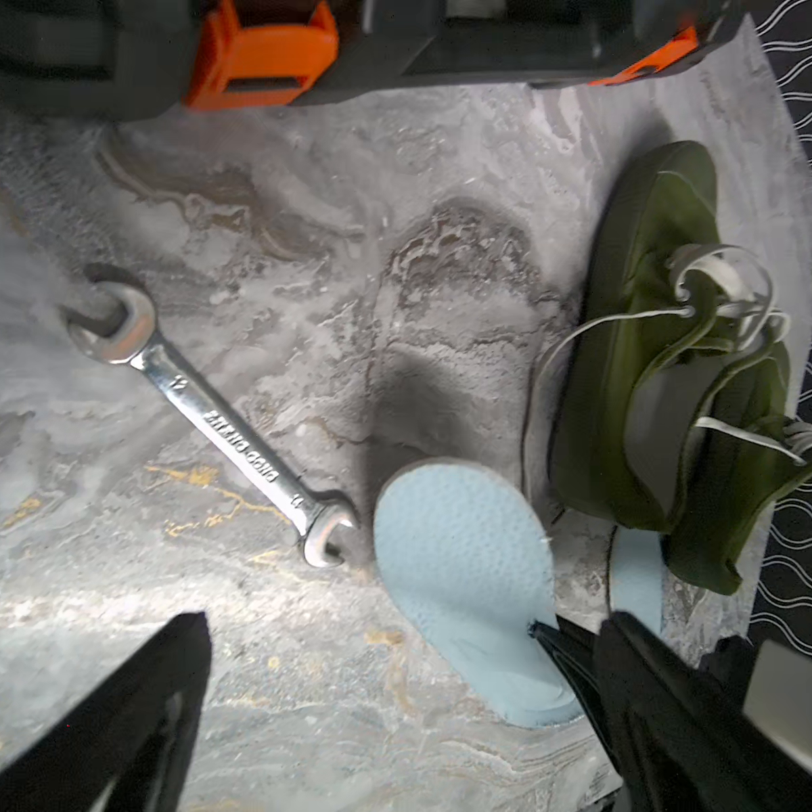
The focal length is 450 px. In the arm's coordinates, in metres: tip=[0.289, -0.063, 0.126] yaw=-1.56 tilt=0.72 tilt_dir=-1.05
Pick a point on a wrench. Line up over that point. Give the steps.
Wrench: at (215, 423)
Where the gripper would land: (232, 480)
Offset right in the image ≈ -0.007 m
Offset up in the image ≈ 0.025 m
Image right, in the arm's axes = (cos(yaw), sin(yaw)) = (cos(-1.56), sin(-1.56)) = (0.011, -1.000)
Image up, in the arm's axes = (-sin(yaw), cos(yaw)) = (1.000, 0.011)
Move = offset right · image right + offset up · image up = -0.007 · (0.011, -1.000) + 0.025 · (1.000, 0.011) = (0.025, 0.007) m
Goal = tip + move = (0.289, -0.063) + (0.025, 0.007) = (0.314, -0.056) m
Distance to move = √(0.025² + 0.007²) = 0.026 m
Lined up to begin with (within 0.02 m)? 0.026 ≥ 0.02, so no
